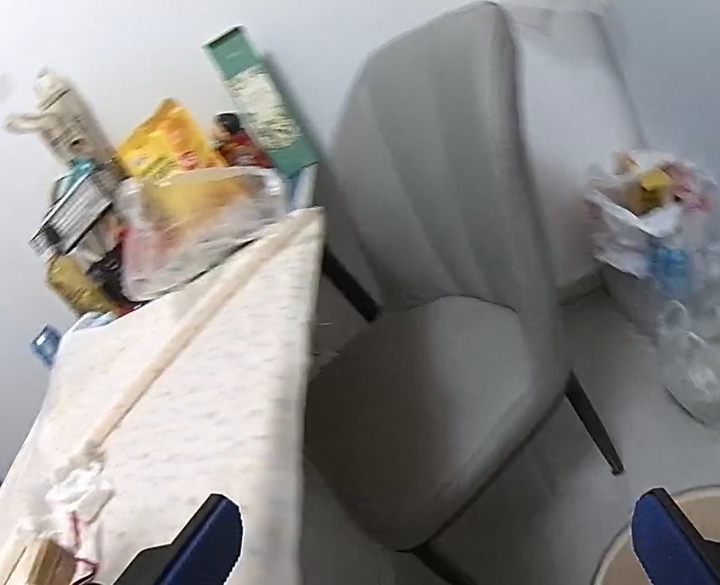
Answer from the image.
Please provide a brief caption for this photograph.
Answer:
A chair beside a cluttered table
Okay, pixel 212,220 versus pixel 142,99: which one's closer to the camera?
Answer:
pixel 212,220
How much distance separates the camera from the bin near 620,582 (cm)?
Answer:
39.5 cm
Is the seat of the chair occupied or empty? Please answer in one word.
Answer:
Empty
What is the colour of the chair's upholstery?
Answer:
Grey
